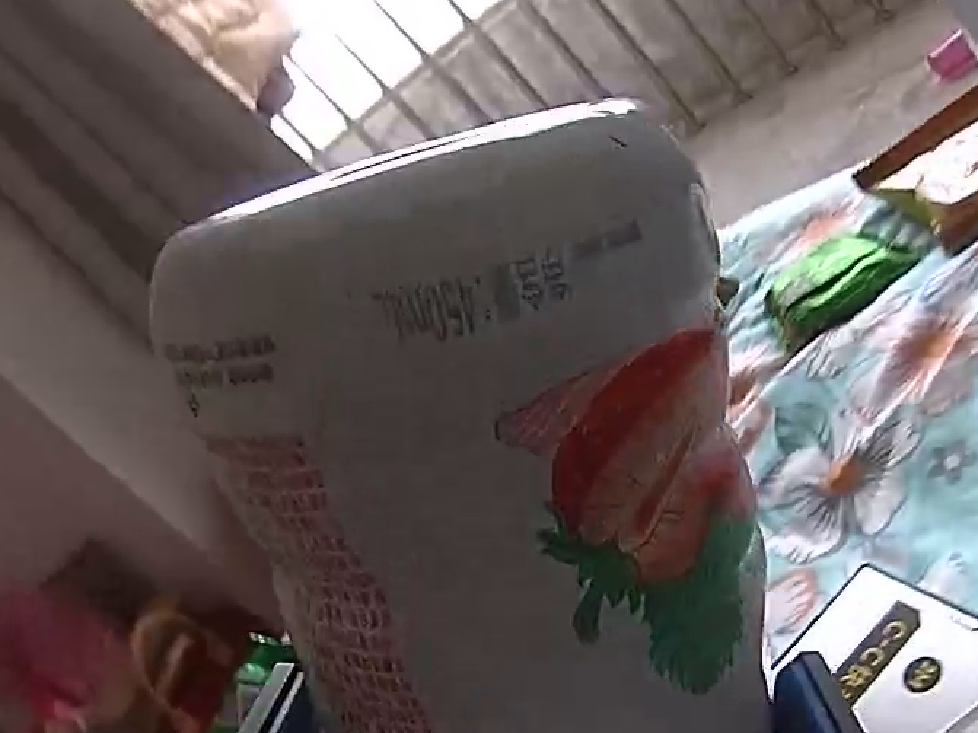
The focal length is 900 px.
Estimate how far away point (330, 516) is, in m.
0.08
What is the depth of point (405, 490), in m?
0.08
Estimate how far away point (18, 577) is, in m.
1.38
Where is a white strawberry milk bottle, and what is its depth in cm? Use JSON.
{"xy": [449, 367], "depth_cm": 7.7}
